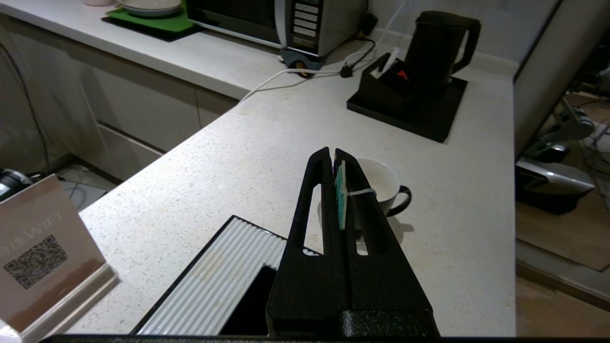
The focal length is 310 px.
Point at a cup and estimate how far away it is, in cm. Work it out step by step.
Location: (382, 177)
Opposite edges: (376, 160), (401, 211)
Apparent size = sqrt((401 - 376)^2 + (211 - 160)^2) = 57 px
Real size ≈ 8.7 cm
Distance from the camera = focal length * real size / apparent size = 310 * 8.7 / 57 = 47.3 cm
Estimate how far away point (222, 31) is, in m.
0.98
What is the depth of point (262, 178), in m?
0.55
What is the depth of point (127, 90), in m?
1.06
